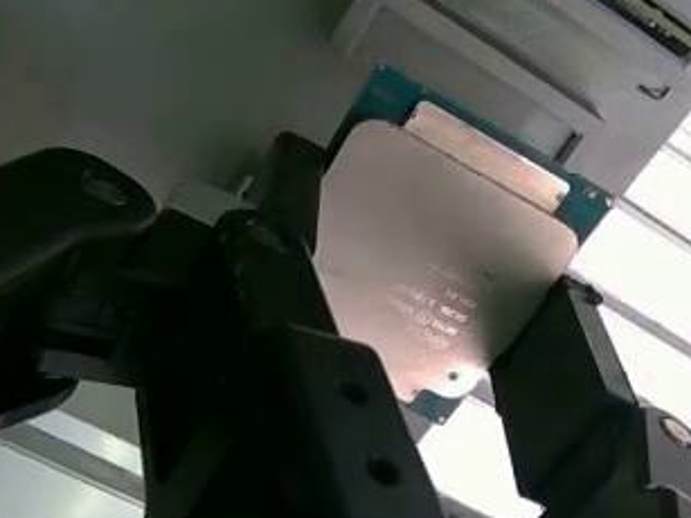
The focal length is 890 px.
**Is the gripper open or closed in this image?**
Open, with its jaws apart

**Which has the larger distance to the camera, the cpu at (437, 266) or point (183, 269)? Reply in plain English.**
The cpu at (437, 266) is more distant.

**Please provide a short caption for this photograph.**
A processor near black gripper jaws

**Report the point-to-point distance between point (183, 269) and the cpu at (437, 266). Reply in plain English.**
Around 4.8 cm.

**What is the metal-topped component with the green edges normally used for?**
Processing instructions in a computer

